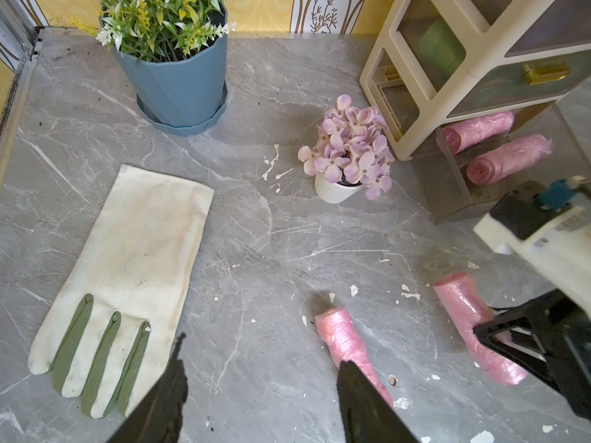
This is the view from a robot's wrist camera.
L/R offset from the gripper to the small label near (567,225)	Right by 20.7 centimeters.
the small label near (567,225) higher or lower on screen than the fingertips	Higher.
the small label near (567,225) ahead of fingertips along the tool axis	9.5 centimeters.
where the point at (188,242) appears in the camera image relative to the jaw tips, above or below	Above.
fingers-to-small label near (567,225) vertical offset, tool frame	Up by 1.0 centimeters.
